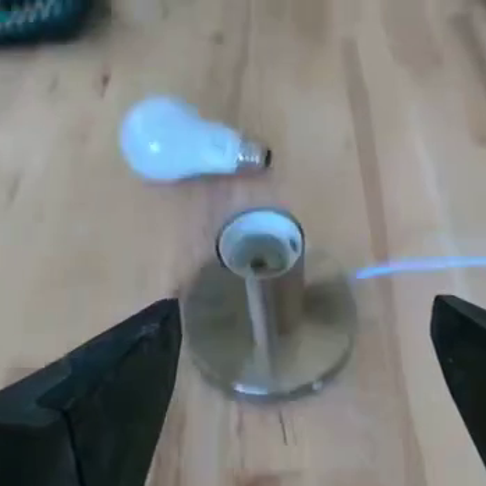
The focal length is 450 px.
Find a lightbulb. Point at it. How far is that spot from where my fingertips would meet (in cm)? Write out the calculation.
Where the fingertips would meet: pixel (308, 328), depth ≈ 10.9 cm
Lightbulb: pixel (178, 146), depth ≈ 31.2 cm
Ahead = object depth − fingertip depth = 31.2 − 10.9 = 20.3 cm
Right of the fingertips ≈ -7.0 cm
Down from the fingertips ≈ -9.2 cm
Straight-line distance = √(ahead² + right² + down²) = √(20.3² + (-7.0)² + (-9.2)²) = 23.4 cm
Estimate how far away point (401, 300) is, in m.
0.258
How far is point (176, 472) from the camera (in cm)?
21.2
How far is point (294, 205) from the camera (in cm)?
31.0
